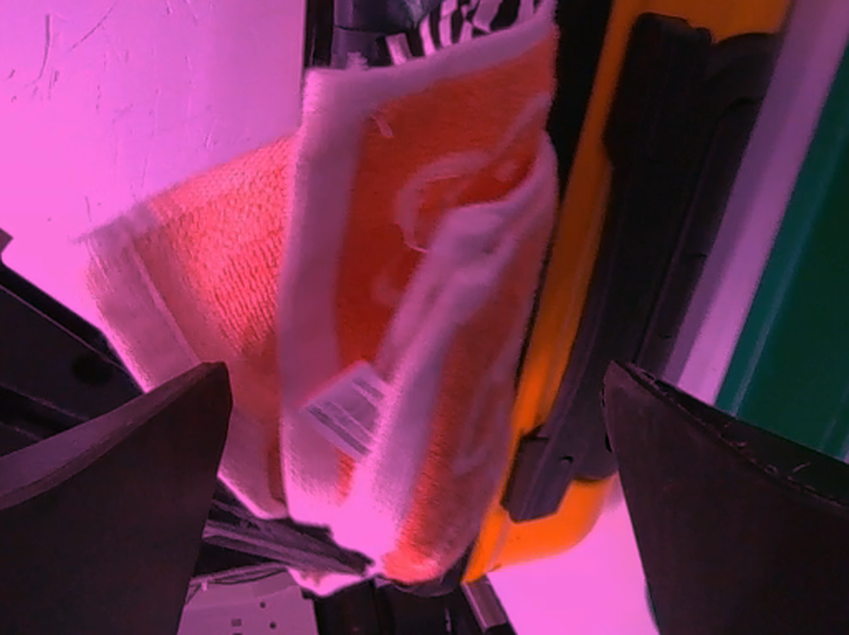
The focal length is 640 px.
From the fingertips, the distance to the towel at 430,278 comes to 3.5 centimeters.
